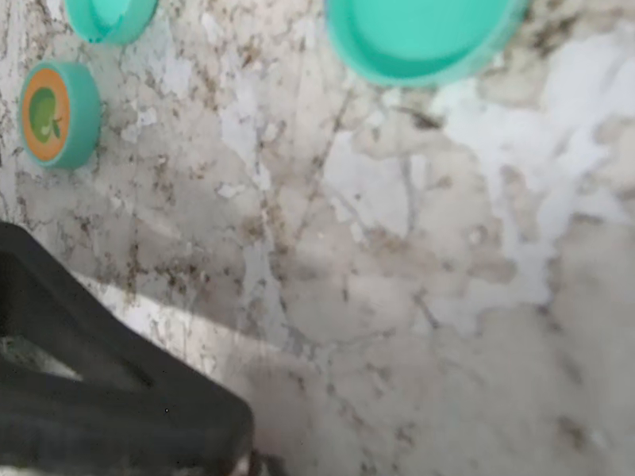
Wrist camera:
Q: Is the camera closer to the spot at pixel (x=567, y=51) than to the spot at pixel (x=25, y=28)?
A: Yes
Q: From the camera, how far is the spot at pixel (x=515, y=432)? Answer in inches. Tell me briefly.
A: It's about 3.3 inches away.
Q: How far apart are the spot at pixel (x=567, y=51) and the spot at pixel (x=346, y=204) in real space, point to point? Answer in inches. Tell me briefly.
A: I'd say 1.4 inches.
